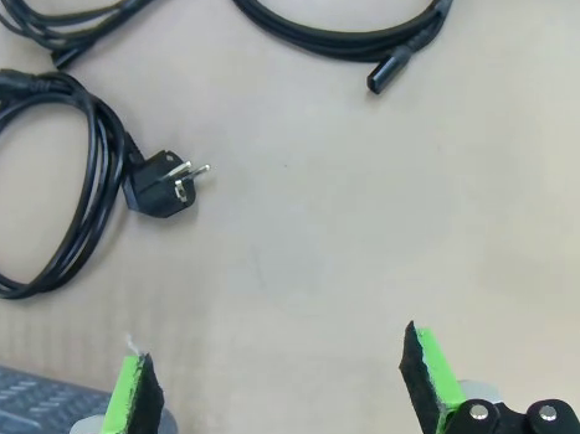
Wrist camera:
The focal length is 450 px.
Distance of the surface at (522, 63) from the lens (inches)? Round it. 11 inches.
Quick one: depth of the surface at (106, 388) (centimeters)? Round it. 28 centimeters.
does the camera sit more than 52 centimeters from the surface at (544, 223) No.
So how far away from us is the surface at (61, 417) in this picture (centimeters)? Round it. 22 centimeters.
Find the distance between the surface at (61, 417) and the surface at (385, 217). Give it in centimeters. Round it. 23 centimeters.
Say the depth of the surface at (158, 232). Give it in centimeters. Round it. 28 centimeters.
